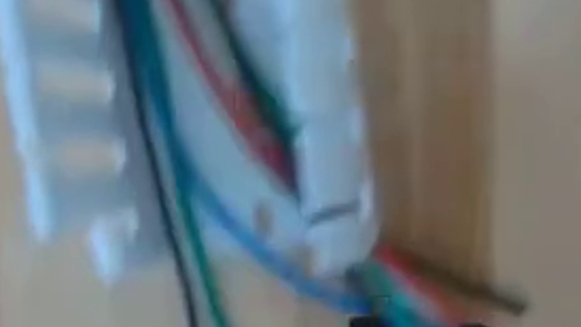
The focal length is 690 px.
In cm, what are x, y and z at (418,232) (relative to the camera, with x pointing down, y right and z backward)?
(1.5, 2.8, -14.6)

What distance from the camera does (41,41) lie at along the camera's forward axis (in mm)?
157

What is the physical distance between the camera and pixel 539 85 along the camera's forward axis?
14.0cm

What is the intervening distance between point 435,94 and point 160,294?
0.254 feet

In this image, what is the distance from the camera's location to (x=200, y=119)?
15.6 cm

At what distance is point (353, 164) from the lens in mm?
147

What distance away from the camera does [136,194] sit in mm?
159

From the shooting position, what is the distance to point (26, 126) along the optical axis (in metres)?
0.158

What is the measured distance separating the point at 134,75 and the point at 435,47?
0.066 metres

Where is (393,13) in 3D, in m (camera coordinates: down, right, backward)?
(-0.031, 0.022, -0.147)

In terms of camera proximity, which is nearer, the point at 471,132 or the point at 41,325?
the point at 471,132

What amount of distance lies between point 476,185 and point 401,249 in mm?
21

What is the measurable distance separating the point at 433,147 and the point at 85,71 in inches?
3.07

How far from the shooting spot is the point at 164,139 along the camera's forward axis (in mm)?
158

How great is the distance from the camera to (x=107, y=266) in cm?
16.4

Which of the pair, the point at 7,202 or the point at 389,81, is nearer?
the point at 389,81

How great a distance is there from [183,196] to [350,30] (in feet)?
0.170

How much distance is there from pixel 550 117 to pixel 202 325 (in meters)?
0.090

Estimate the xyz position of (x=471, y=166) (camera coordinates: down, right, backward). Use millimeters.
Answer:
(1, 39, -143)

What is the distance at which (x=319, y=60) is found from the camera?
147 millimetres
